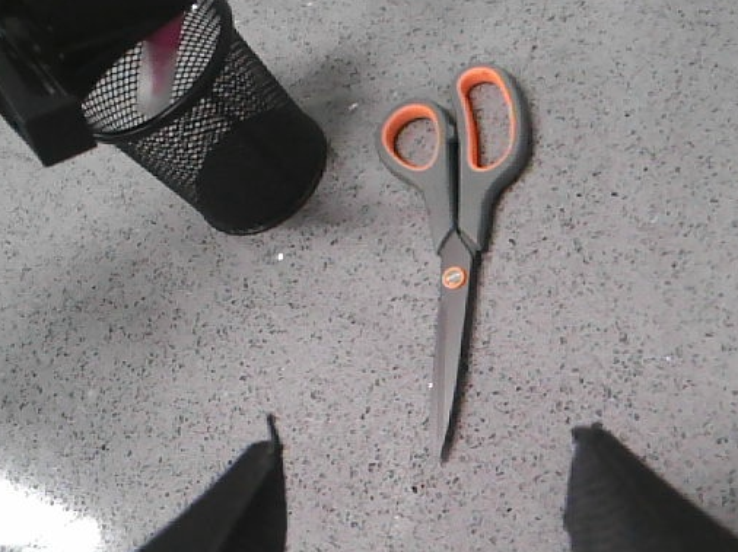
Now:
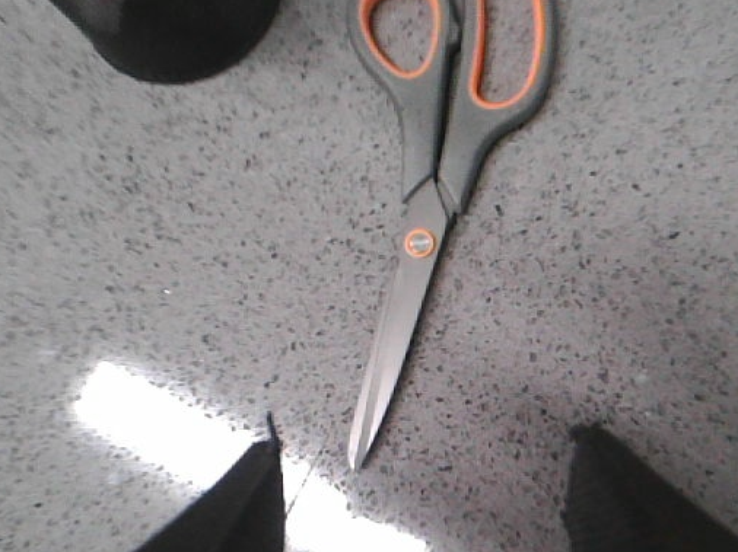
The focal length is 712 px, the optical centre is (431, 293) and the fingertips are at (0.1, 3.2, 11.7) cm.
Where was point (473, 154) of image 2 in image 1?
[481, 204]
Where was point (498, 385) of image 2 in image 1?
[539, 369]
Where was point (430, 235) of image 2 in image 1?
[461, 269]
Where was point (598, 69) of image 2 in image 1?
[565, 124]
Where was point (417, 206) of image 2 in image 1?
[447, 252]
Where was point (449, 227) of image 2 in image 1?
[476, 263]
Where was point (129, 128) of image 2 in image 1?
[243, 266]
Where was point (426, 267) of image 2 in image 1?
[462, 293]
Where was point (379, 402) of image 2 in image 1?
[446, 401]
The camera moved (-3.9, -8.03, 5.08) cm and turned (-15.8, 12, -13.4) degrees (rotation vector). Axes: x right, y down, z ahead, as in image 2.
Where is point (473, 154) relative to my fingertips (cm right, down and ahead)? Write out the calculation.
In image 1: (481, 204)
Lens distortion: small
With the camera's turn undone = (481, 204) rotated by (15.8, -12, 13.4) degrees = (375, -10)
Shift in y = -10 − 154 = -164 px
Pixels from centre = -10 − 293 = -303 px
Depth = (focal length × move down − pixels from centre × move ahead) ÷ shift = (712 × (-8.03) − (-303) × 5.08) ÷ (-164) = (-5717.36 − (-1539.24)) ÷ (-164) = -4178.12 ÷ (-164) = 25.5 cm
Right of the camera = (x − centre x) × depth ÷ focal length = (473 − 431) × 25.5 ÷ 712 = 1.5 cm
Down from the camera = (y − centre y) × depth ÷ focal length = (154 − 293) × 25.5 ÷ 712 = -5.0 cm
From the fingertips = (right, down, depth) − fingertips = (1.5, -5.0, 25.5) − (0.1, 3.2, 11.7) = (1.4, -8.2, 13.8) cm
Would closing now pinch that exact spot? no
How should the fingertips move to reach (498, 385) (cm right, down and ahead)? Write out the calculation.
In image 1: (539, 369)
Lens distortion: small
With the camera's turn undone = (539, 369) rotated by (15.8, -12, 13.4) degrees = (392, 178)
Shift in y = 178 − 385 = -207 px
Pixels from centre = 178 − 293 = -115 px
Depth = (focal length × move down − pixels from centre × move ahead) ÷ shift = (712 × (-8.03) − (-115) × 5.08) ÷ (-207) = (-5717.36 − (-584.2)) ÷ (-207) = -5133.16 ÷ (-207) = 24.8 cm
Right of the camera = (x − centre x) × depth ÷ focal length = (498 − 431) × 24.8 ÷ 712 = 2.3 cm
Down from the camera = (y − centre y) × depth ÷ focal length = (385 − 293) × 24.8 ÷ 712 = 3.2 cm
From the fingertips = (right, down, depth) − fingertips = (2.3, 3.2, 24.8) − (0.1, 3.2, 11.7) = (2.2, 0.0, 13.1) cm
Would closing now pinch that exact spot? no
